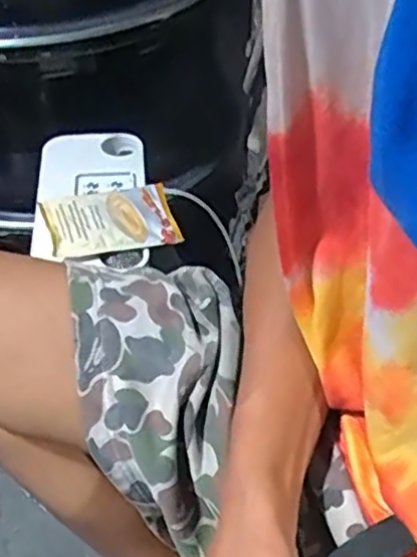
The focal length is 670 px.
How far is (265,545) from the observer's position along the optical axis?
0.32 m

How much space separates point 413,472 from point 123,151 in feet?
1.45

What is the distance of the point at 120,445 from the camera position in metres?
0.44

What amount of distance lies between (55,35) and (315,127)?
0.41m

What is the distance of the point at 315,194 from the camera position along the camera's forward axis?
1.139ft

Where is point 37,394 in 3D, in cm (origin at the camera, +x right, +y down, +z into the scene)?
(-11.4, 7.7, 43.7)

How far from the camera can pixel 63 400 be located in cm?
44.3

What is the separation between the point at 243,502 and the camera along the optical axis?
13.15 inches

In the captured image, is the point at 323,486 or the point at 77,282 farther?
the point at 77,282

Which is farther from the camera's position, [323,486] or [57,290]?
[57,290]

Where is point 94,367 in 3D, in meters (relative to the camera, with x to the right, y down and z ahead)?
(-0.074, 0.058, 0.428)

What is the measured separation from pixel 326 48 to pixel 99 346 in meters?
0.23

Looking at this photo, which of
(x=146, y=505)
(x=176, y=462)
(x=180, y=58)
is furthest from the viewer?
(x=180, y=58)

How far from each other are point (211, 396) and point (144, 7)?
1.377ft

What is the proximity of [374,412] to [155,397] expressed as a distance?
148mm

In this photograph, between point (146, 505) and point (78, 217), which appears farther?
point (78, 217)

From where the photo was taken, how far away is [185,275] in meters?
0.51

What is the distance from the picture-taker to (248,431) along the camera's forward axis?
36.3cm

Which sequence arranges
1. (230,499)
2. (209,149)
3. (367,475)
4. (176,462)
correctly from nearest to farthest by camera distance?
1. (230,499)
2. (367,475)
3. (176,462)
4. (209,149)

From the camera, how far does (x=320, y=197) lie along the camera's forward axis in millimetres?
348

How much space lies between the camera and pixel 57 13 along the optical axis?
0.66 metres

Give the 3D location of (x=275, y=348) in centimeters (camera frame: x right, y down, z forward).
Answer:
(4.0, 4.2, 39.9)

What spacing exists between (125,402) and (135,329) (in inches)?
1.92
